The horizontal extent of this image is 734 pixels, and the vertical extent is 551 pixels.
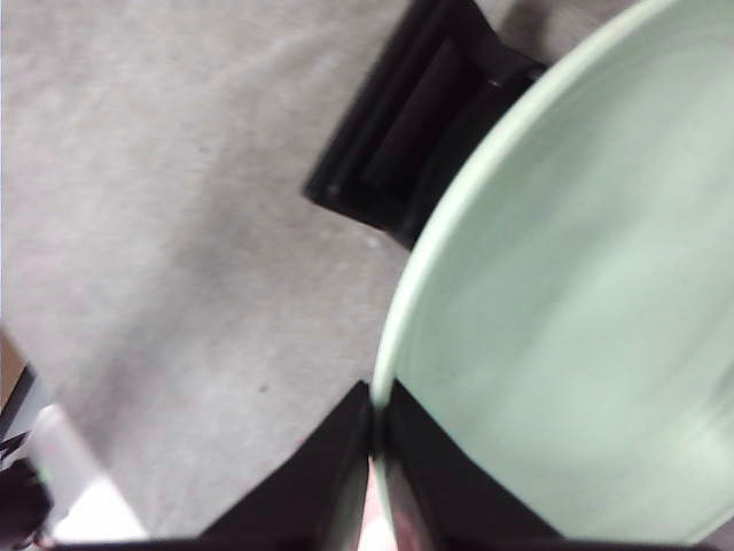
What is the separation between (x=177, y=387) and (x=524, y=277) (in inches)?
12.30

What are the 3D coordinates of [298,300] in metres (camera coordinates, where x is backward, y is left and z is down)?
(-0.335, 0.050, 0.017)

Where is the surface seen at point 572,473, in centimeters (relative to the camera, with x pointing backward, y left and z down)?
(-17.1, -6.5, 6.6)

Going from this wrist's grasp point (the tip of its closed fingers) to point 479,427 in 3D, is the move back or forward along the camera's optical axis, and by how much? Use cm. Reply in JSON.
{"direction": "forward", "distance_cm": 2.9}

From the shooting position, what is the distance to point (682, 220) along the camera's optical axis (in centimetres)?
15.3

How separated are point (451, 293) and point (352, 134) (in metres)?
0.123

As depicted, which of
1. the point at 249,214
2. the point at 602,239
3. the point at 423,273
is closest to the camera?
the point at 423,273

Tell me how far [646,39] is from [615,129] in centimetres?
2.1

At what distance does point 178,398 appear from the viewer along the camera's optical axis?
1.236 ft

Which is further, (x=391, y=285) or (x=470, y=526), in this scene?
(x=391, y=285)

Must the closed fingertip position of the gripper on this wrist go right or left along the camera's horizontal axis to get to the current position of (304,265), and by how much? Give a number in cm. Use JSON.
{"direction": "left", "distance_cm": 4.8}

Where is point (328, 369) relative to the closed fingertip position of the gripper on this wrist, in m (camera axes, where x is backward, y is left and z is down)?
(-0.198, 0.031, 0.030)

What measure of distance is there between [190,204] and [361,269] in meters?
0.154

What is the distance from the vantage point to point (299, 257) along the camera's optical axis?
13.28 inches

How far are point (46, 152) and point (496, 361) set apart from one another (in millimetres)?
483

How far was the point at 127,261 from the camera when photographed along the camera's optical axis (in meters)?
0.411

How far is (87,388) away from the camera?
1.384ft

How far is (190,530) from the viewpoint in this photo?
14.25 inches

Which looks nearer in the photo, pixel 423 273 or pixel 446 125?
pixel 423 273

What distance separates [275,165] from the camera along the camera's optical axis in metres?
0.351

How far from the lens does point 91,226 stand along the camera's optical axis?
0.434 metres

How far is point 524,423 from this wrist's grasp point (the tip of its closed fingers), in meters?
0.060

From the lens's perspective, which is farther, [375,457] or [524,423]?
[524,423]

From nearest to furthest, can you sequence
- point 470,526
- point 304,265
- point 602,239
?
point 470,526, point 602,239, point 304,265

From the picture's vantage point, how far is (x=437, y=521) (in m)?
0.069

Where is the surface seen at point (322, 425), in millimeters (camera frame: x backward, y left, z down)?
(-97, 10, 28)

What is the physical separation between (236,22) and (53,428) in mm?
361
